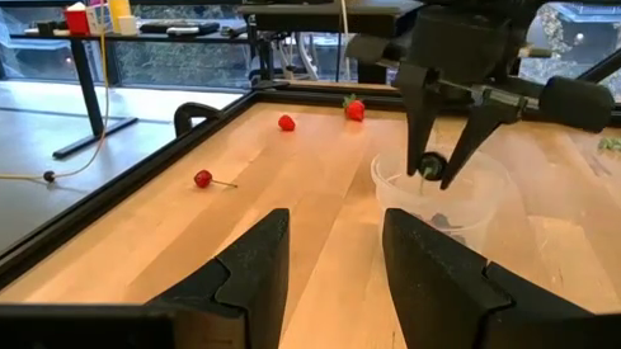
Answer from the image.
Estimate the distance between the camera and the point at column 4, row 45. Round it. Around 10 feet
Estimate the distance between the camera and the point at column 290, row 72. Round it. Around 8 feet
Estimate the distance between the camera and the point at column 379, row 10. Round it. Around 3 feet
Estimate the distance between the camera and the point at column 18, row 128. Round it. Around 8 feet
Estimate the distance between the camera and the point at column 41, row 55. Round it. Around 10 feet
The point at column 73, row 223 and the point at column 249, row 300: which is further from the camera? The point at column 73, row 223
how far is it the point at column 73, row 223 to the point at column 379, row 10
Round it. Around 3 feet
